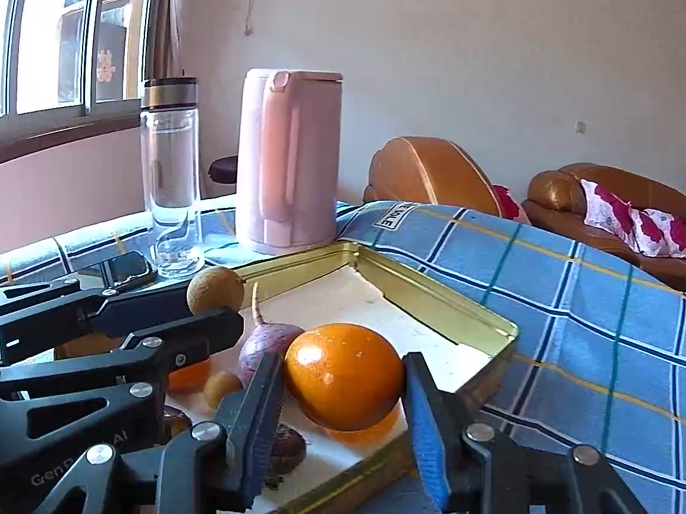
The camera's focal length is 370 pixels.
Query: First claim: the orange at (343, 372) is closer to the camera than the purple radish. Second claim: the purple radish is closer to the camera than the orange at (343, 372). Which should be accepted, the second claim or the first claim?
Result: The first claim.
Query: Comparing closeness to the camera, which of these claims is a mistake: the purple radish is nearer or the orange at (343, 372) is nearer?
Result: The purple radish is nearer.
